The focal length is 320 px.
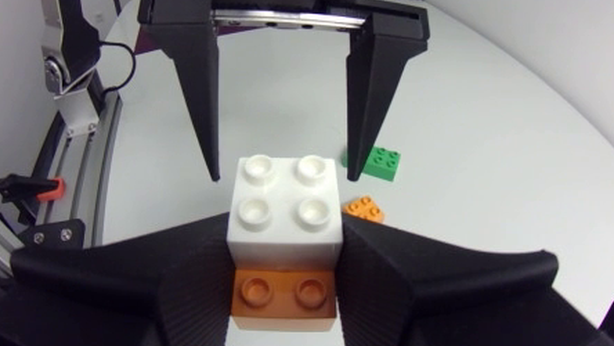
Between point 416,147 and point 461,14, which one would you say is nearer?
point 416,147

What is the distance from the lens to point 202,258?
66 mm

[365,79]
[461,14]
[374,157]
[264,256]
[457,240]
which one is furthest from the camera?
[461,14]

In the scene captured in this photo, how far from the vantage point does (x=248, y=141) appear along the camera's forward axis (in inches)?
16.18

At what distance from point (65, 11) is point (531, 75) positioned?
0.881 meters

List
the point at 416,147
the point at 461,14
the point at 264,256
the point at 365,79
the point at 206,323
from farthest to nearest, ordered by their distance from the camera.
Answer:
the point at 461,14 → the point at 416,147 → the point at 365,79 → the point at 264,256 → the point at 206,323

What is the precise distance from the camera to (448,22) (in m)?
0.750

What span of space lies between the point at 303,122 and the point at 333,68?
0.544ft

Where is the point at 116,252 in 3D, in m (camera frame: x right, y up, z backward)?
(-0.035, -0.016, -0.050)

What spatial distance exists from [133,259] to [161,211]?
0.313 metres

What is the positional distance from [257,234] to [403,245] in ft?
0.130

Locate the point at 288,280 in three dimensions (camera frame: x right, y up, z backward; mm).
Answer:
(-5, -33, -94)

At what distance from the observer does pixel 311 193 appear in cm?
9.6

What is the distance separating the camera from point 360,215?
0.310 meters

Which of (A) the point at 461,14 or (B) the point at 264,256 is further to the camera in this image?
(A) the point at 461,14

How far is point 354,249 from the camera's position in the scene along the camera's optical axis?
0.256 ft

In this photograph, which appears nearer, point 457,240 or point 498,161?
point 457,240

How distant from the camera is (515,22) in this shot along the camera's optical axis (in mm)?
591

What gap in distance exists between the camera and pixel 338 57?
57.7 cm

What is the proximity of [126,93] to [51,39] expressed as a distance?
0.739ft

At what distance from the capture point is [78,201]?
28.5cm

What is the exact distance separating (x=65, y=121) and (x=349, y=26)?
41.5cm

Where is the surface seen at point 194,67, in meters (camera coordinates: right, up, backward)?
(-0.052, 0.048, -0.132)
